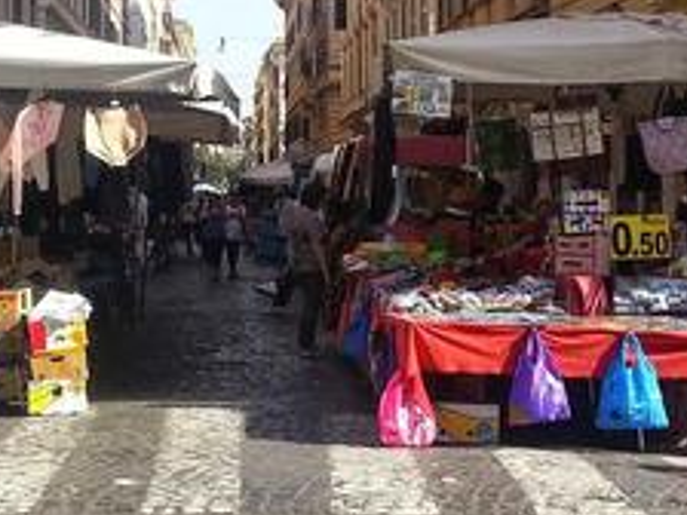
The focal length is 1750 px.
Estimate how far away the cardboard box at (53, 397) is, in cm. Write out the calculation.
Edge pixels: (26, 399), (88, 397)
Actual span ≈ 39.2 cm
Span in the image = √((88 − 26)² + (399 − 397)²) = 62 px
Distance = focal length × actual span ÷ span in the image = 1750 × 39.2 ÷ 62 = 1106.5 cm
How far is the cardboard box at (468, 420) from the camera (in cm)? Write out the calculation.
Edge pixels: (437, 423), (500, 423)
Actual span ≈ 36.1 cm
Span in the image = 500 − 437 = 63 px
Distance = focal length × actual span ÷ span in the image = 1750 × 36.1 ÷ 63 = 1002.8 cm
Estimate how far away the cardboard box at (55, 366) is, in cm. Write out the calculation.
Edge pixels: (29, 368), (88, 364)
Actual span ≈ 37.1 cm
Span in the image = √((88 − 29)² + (368 − 364)²) = 59 px
Distance = focal length × actual span ÷ span in the image = 1750 × 37.1 ÷ 59 = 1100.4 cm
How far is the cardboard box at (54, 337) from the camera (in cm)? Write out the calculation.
Edge pixels: (27, 338), (88, 333)
Actual span ≈ 38.9 cm
Span in the image = √((88 − 27)² + (338 − 333)²) = 61 px
Distance = focal length × actual span ÷ span in the image = 1750 × 38.9 ÷ 61 = 1116.0 cm
